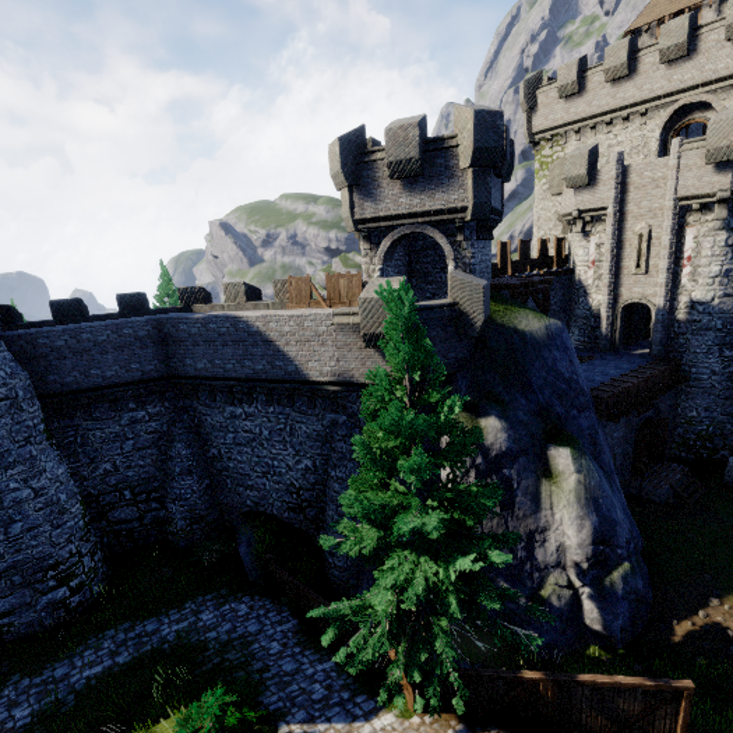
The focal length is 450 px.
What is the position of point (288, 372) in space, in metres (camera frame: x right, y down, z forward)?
(-3.02, 0.24, 17.22)

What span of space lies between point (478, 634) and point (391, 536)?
6.71 meters

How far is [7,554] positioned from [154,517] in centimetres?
608

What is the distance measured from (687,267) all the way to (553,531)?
17208 mm

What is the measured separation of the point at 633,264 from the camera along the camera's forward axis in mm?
25655

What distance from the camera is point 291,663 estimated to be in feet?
42.8

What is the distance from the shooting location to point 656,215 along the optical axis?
80.1ft

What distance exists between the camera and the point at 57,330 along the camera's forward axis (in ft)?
58.1

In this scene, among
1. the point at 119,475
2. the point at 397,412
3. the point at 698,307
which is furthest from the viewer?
the point at 698,307

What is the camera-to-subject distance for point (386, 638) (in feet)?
32.5

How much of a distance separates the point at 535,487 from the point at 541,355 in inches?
206

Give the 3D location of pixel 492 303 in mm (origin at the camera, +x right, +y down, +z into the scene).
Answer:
(5123, -2531, 18364)

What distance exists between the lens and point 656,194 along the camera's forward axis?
2423cm

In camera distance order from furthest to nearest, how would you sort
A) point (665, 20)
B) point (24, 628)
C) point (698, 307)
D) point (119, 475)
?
point (665, 20) → point (698, 307) → point (119, 475) → point (24, 628)

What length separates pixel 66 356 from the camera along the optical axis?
18.0 metres

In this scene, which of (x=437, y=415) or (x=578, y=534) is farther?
(x=578, y=534)

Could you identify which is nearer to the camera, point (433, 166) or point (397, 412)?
point (397, 412)

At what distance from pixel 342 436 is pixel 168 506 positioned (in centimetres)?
957

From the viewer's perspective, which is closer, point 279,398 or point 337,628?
point 337,628

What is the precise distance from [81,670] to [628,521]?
19.4 meters

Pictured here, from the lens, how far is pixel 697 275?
23534mm

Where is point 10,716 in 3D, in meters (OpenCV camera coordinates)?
(-10.51, 10.36, 12.76)

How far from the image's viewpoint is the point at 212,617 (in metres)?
16.0
